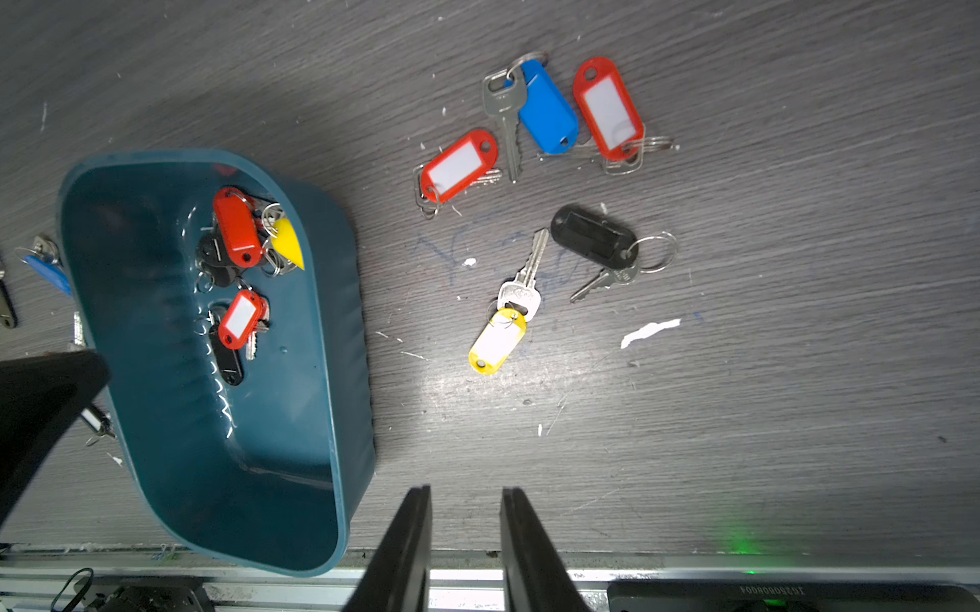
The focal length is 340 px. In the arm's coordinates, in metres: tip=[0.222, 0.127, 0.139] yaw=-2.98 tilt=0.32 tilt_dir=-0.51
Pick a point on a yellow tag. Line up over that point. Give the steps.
Yellow tag: pixel (505, 330)
Going straight down, the gripper lands at: (530, 337)
Error right in the picture ≈ -0.015 m
Error up in the picture ≈ 0.005 m
Picture right, in the arm's axes = (cos(yaw), sin(yaw)) = (cos(-2.98), sin(-2.98)) = (-0.987, -0.161)
Picture up, in the arm's axes = (-sin(yaw), cos(yaw)) = (0.161, -0.987)
Move = error right × picture right + error up × picture up = -0.015 × (-0.987, -0.161) + 0.005 × (0.161, -0.987) = (0.016, -0.003) m
Target = tip + move = (0.222, 0.127) + (0.016, -0.003) = (0.238, 0.124) m
Length of the move = √(0.016² + (-0.003)²) = 0.016 m
Already lined up (within 0.02 m)? 0.016 < 0.02, so yes
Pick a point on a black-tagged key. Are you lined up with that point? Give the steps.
Black-tagged key: pixel (583, 232)
Going straight down, the gripper lands at: (530, 337)
Error right in the picture ≈ 0.027 m
Error up in the picture ≈ 0.061 m
Picture right, in the arm's axes = (cos(yaw), sin(yaw)) = (cos(-2.98), sin(-2.98)) = (-0.987, -0.161)
Picture up, in the arm's axes = (-sin(yaw), cos(yaw)) = (0.161, -0.987)
Move = error right × picture right + error up × picture up = 0.027 × (-0.987, -0.161) + 0.061 × (0.161, -0.987) = (-0.017, -0.065) m
Target = tip + move = (0.222, 0.127) + (-0.017, -0.065) = (0.205, 0.062) m
Length of the move = √((-0.017)² + (-0.065)²) = 0.067 m
Lined up (within 0.02 m)? 0.067 ≥ 0.02, so no
